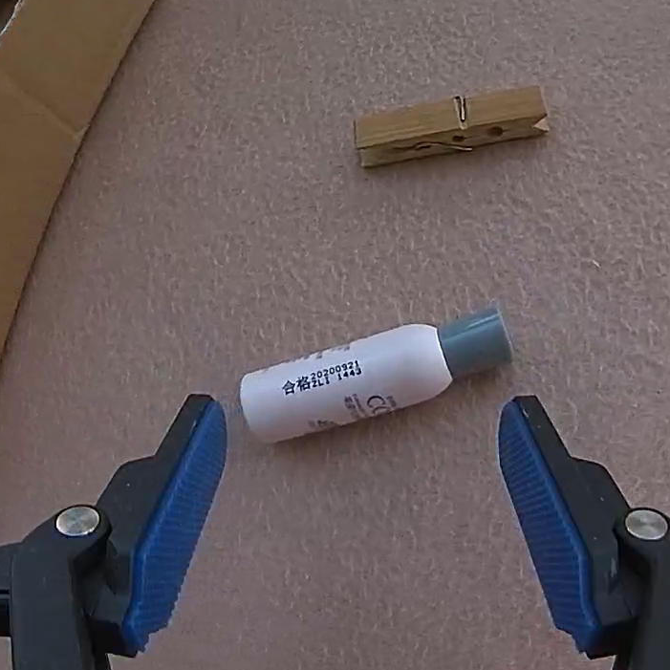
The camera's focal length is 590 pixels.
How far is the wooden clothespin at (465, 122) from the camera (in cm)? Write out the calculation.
Real size ≈ 5.8 cm
Edges: (355, 143), (546, 107)
Size in the image = √((546 - 355)² + (143 - 107)²) = 194 px
Depth = focal length × real size / size in the image = 590 × 5.8 / 194 = 17.6 cm
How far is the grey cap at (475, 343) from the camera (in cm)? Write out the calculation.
Real size ≈ 1.7 cm
Edges: (444, 354), (507, 332)
Size in the image = √((507 - 444)² + (354 - 332)²) = 67 px
Depth = focal length × real size / size in the image = 590 × 1.7 / 67 = 15.0 cm
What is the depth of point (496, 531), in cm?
13.9
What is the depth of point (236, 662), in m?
0.143
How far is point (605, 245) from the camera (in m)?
0.157
